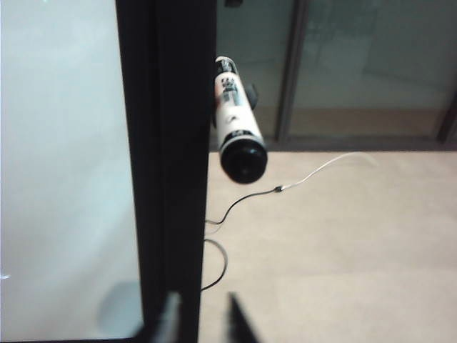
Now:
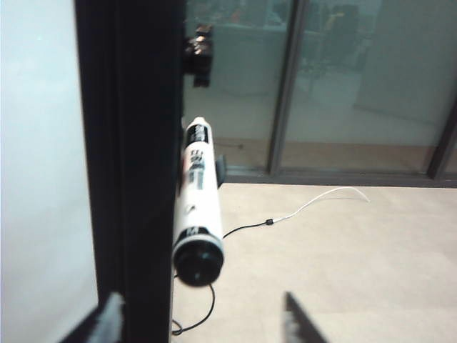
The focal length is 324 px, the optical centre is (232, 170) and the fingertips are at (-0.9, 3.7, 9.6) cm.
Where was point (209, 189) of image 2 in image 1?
[245, 105]
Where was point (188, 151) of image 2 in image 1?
[218, 79]
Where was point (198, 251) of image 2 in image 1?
[246, 148]
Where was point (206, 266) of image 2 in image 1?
[253, 163]
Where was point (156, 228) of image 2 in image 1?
[194, 149]
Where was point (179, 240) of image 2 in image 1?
[225, 141]
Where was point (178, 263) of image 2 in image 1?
[226, 161]
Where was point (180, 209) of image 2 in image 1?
[220, 120]
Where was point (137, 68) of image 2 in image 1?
out of view
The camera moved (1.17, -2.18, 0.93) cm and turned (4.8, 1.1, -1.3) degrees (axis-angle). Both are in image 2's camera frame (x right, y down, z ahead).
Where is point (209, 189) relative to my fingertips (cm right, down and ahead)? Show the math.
In image 1: (245, 105)
Lens distortion: small
Without the rotation = (245, 105) rotated by (-4.8, -1.1, 1.3) degrees = (240, 133)
Shift in y = 133 - 189 = -56 px
Pixels from centre = 133 - 170 = -37 px
Depth = (focal length * move down - pixels from centre * move ahead) / shift = (324 * (-2.18) - (-37) * 0.93) / (-56) = (-706.32 - (-34.41)) / (-56) = -671.91 / (-56) = 12.0 cm
Right of the camera = (x - centre x) * depth / focal length = (209 - 232) * 12.0 / 324 = -0.9 cm
Down from the camera = (y - centre y) * depth / focal length = (189 - 170) * 12.0 / 324 = 0.7 cm
From the fingertips = (right, down, depth) - fingertips = (-0.9, 0.7, 12.0) - (-0.9, 3.7, 9.6) = (0.0, -3.0, 2.4) cm
Between the fingers? no
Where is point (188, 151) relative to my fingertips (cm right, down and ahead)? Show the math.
In image 1: (218, 79)
Lens distortion: small
Without the rotation = (218, 79) rotated by (-4.8, -1.1, 1.3) degrees = (214, 107)
Shift in y = 107 - 151 = -44 px
Pixels from centre = 107 - 170 = -63 px
Depth = (focal length * move down - pixels from centre * move ahead) / shift = (324 * (-2.18) - (-63) * 0.93) / (-44) = (-706.32 - (-58.59)) / (-44) = -647.73 / (-44) = 14.7 cm
Right of the camera = (x - centre x) * depth / focal length = (188 - 232) * 14.7 / 324 = -2.0 cm
Down from the camera = (y - centre y) * depth / focal length = (151 - 170) * 14.7 / 324 = -0.9 cm
From the fingertips = (right, down, depth) - fingertips = (-2.0, -0.9, 14.7) - (-0.9, 3.7, 9.6) = (-1.1, -4.6, 5.1) cm
Between the fingers? no
